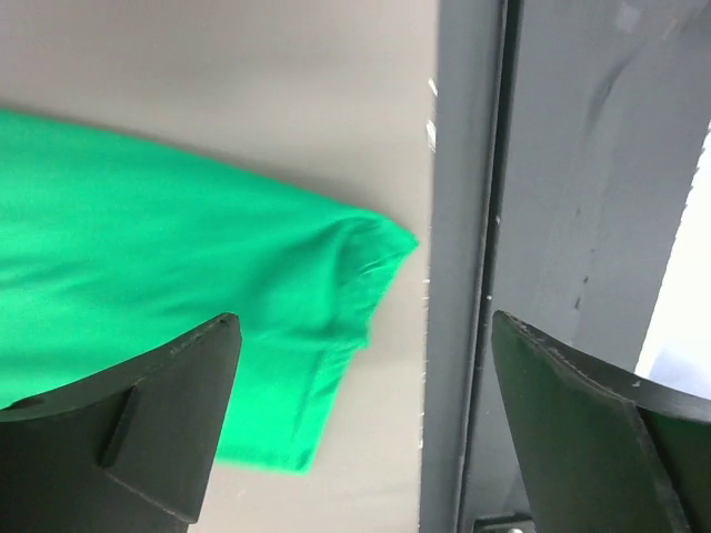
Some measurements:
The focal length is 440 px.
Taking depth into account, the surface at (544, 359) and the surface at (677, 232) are 23.2 cm apart.
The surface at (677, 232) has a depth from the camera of 27.0 cm.
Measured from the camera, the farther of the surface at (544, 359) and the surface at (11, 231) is the surface at (11, 231).
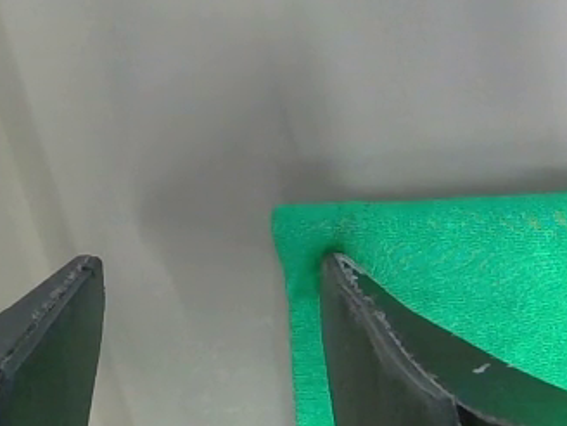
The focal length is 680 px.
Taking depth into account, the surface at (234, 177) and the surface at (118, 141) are 2.9 cm apart.
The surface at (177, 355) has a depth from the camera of 16.7 cm.
